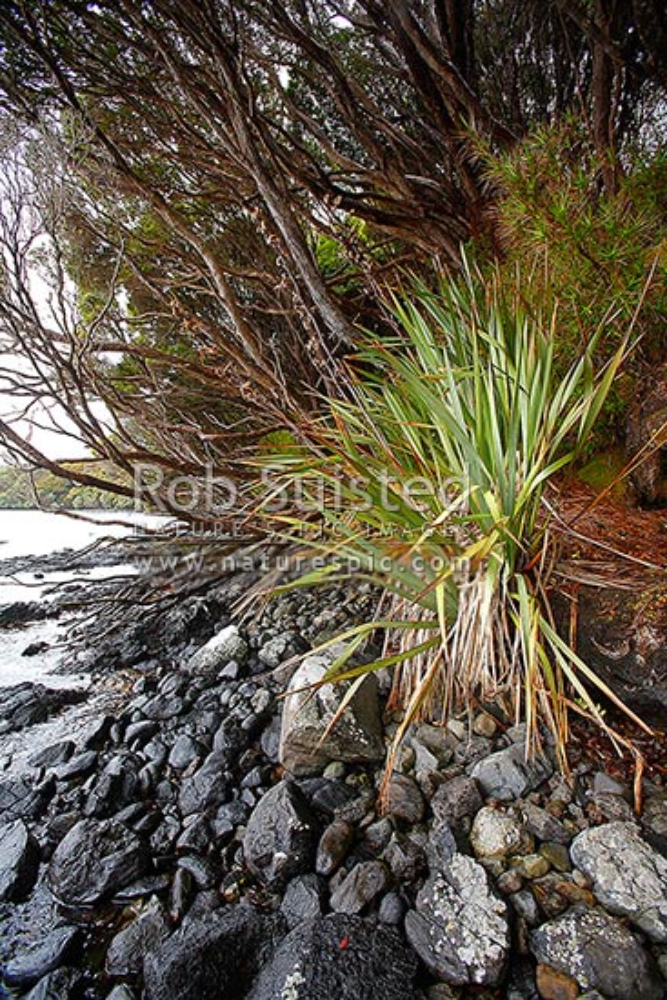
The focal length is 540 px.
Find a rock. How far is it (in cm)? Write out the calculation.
Position in the image: (460, 926)
Edges: (451, 857), (473, 982)
Apparent size = √((473 - 451)² + (982 - 857)²) = 127 px
Real size ≈ 28.1 cm
Depth = focal length × real size / apparent size = 540 × 28.1 / 127 = 119.5 cm
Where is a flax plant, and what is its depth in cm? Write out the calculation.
Position in the image: (451, 502)
Edges: (444, 288), (458, 710)
Apparent size = √((458 - 444)² + (710 - 288)²) = 422 px
Real size ≈ 139.4 cm
Depth = focal length × real size / apparent size = 540 × 139.4 / 422 = 178.4 cm
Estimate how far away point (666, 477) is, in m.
2.173
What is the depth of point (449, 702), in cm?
172.3
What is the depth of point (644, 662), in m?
1.622
